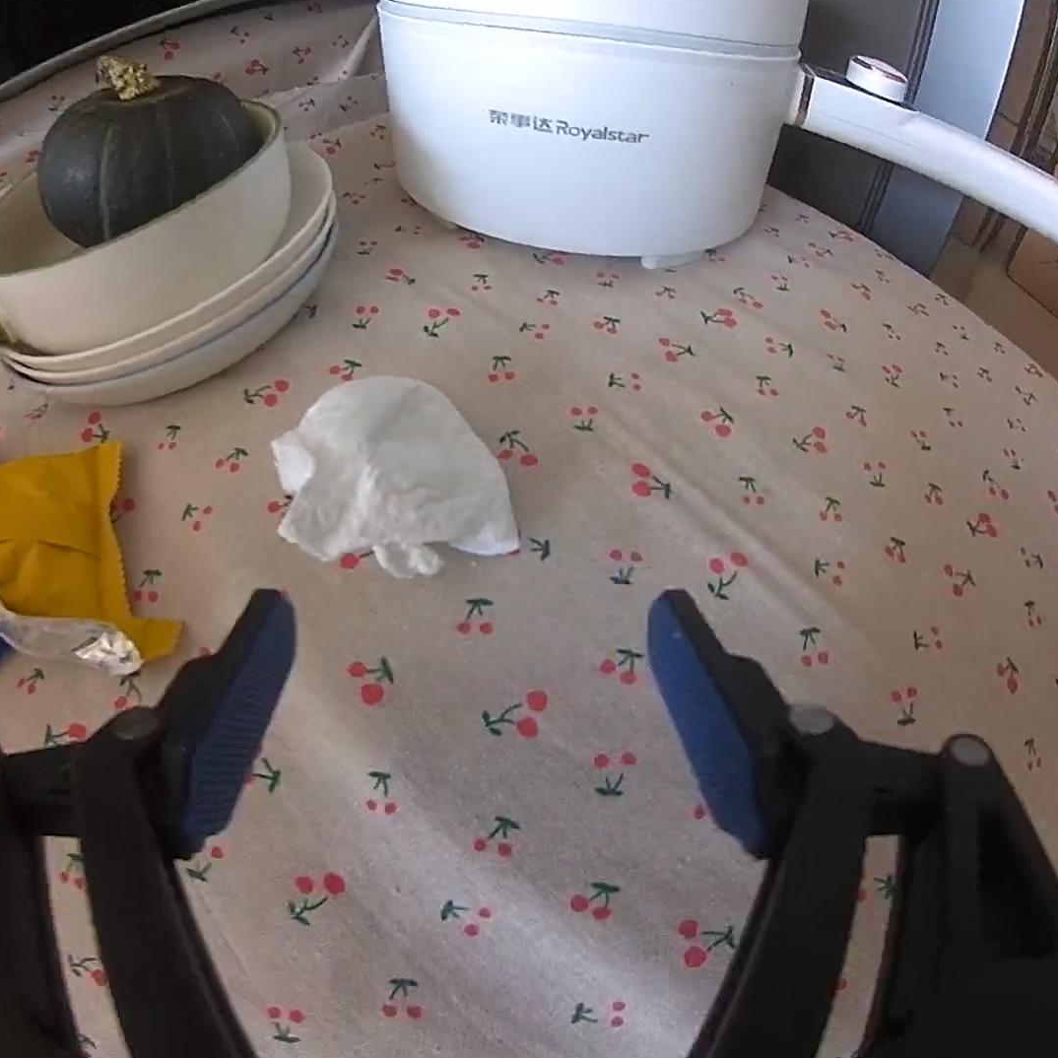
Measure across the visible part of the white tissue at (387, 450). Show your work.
Physical span ≈ 5.9 cm
Edges: (379, 376), (403, 576)
Apparent span = √((403 - 379)² + (576 - 376)²) = 201 px
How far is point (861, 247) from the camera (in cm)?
30.6
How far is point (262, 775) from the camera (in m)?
0.14
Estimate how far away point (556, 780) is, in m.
0.14
